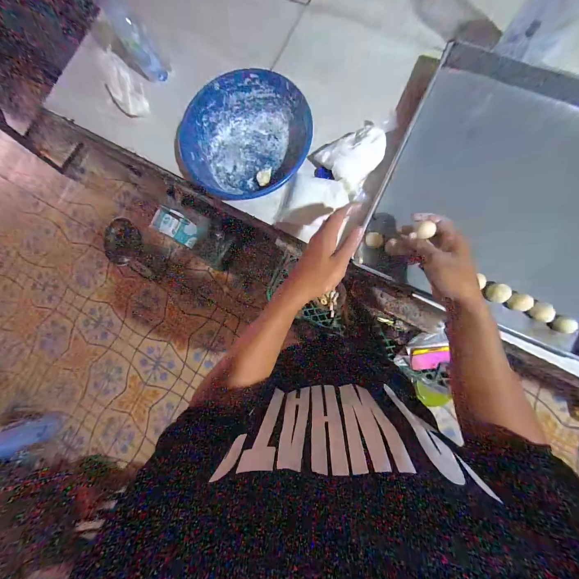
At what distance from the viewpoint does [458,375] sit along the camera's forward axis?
1.241 feet

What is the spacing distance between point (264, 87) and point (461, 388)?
66.2 centimetres

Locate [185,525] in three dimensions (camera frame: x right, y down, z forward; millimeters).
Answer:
(-105, 240, 256)

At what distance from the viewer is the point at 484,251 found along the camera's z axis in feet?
2.438

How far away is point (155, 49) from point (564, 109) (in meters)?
0.893

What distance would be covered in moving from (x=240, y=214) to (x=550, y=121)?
2.327 feet

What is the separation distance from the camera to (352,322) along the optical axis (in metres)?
0.668

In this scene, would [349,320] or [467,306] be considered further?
[349,320]

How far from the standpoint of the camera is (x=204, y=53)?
0.613 meters

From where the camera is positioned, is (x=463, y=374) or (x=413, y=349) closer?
(x=463, y=374)

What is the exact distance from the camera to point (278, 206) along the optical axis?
0.539 m

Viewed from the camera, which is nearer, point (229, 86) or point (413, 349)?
point (229, 86)

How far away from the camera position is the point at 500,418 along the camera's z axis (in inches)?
13.79

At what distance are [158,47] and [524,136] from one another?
2.878 feet

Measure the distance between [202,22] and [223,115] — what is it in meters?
0.233

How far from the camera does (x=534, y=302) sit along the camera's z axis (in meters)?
0.445

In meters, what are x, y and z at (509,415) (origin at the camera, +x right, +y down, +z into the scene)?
(0.305, 0.175, 0.350)

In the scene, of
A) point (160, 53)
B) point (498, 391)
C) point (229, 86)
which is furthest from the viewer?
point (160, 53)

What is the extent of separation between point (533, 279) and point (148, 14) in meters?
1.042

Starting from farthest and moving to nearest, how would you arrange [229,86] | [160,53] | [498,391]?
[160,53] > [229,86] > [498,391]

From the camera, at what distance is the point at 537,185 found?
23.36 inches

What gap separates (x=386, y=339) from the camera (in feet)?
2.150

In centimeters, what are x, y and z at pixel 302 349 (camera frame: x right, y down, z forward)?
(3.2, 15.3, 64.2)
